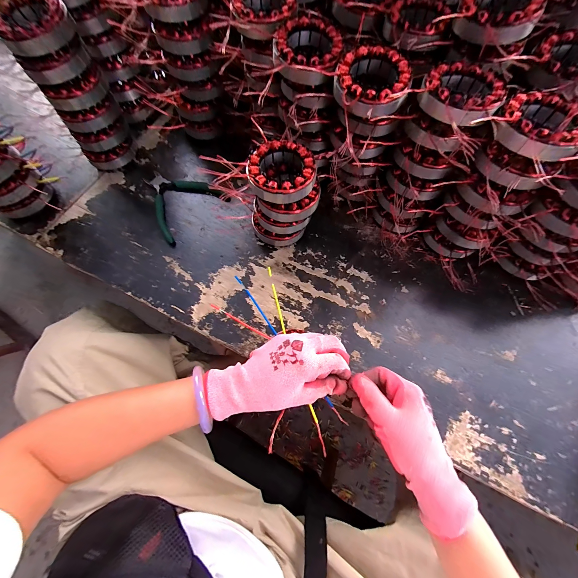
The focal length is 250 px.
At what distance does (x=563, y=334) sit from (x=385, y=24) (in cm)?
50.1

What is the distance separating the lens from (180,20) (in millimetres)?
343

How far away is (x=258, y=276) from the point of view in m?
0.39

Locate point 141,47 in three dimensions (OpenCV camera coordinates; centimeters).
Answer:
(-21.4, -35.1, 36.2)

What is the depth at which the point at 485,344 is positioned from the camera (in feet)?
1.16

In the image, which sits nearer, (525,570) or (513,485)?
(513,485)

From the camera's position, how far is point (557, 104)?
0.886 ft

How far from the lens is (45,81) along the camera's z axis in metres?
0.35

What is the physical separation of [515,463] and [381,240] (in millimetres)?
333

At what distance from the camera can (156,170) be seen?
0.46 metres

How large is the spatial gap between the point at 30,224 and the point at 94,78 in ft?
0.86

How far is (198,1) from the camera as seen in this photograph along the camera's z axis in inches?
13.19

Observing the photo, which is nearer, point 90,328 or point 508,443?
point 508,443

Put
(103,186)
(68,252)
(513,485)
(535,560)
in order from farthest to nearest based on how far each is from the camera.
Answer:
(535,560), (103,186), (68,252), (513,485)

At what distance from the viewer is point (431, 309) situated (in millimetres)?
373

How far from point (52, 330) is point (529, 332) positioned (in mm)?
707

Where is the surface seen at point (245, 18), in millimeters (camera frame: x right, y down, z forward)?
(-54, -337, 311)

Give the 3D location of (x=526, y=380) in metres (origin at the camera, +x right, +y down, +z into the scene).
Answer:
(0.317, 0.123, 0.333)

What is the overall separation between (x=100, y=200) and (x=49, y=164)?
0.09 metres

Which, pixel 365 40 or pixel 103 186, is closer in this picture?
pixel 365 40

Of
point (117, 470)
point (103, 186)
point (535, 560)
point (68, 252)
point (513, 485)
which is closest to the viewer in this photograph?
point (513, 485)

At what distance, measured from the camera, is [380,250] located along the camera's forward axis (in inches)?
16.20

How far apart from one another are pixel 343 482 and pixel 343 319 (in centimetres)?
66.9
